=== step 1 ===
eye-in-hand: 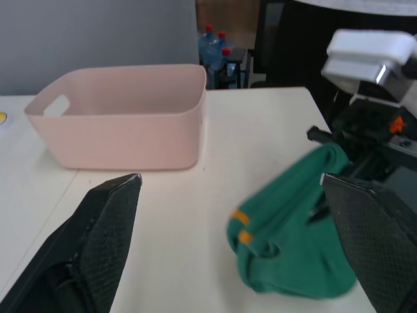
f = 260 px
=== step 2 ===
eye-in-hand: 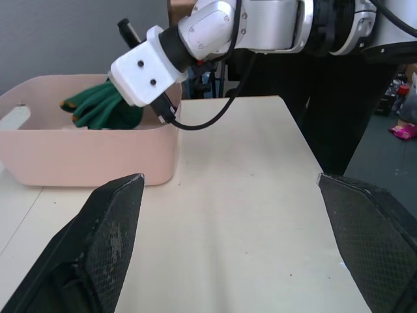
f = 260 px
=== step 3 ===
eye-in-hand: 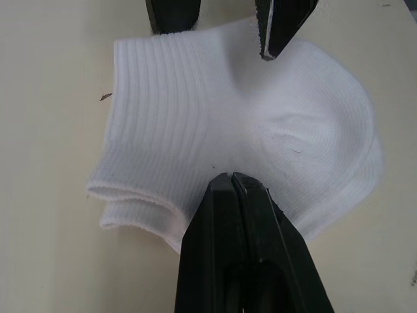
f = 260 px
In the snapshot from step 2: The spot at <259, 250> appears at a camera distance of twenty-seven centimetres.
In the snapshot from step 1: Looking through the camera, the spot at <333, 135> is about twenty-two centimetres away.
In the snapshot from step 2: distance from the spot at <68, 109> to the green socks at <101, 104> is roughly six centimetres
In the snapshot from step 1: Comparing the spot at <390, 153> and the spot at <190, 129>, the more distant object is the spot at <190, 129>.
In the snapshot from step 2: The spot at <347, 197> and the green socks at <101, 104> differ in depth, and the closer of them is the spot at <347, 197>.
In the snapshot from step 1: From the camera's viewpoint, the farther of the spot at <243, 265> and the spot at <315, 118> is the spot at <315, 118>.
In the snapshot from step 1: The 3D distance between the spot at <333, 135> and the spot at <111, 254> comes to twenty-one centimetres.
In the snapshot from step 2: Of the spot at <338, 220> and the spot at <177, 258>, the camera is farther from the spot at <177, 258>.
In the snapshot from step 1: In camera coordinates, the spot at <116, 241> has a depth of seven centimetres.
